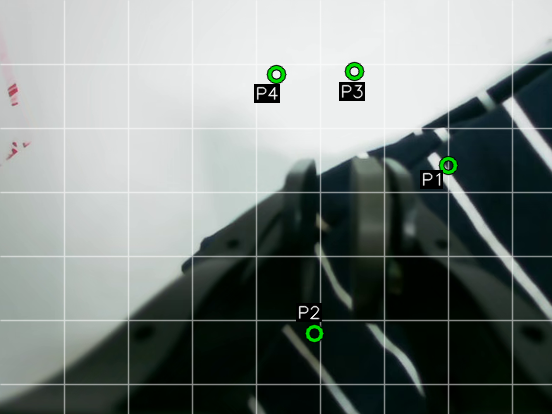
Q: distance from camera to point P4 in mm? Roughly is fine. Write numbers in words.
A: one hundred seventy-two millimetres
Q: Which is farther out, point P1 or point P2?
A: point P2
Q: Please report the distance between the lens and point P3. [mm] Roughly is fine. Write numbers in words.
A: one hundred fifty-one millimetres
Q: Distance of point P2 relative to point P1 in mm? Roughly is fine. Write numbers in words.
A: eighty-three millimetres
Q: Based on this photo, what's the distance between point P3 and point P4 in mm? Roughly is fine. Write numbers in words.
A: thirty-eight millimetres
